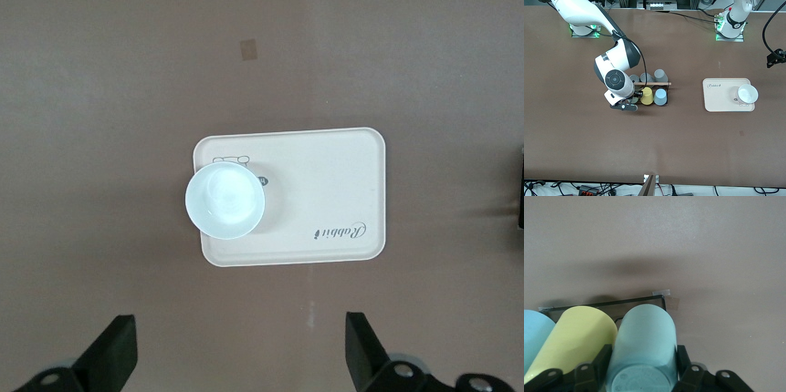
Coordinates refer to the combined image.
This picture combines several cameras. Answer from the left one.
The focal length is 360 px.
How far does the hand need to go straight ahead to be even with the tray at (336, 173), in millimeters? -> 416
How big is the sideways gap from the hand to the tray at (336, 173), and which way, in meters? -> 0.125 to the right
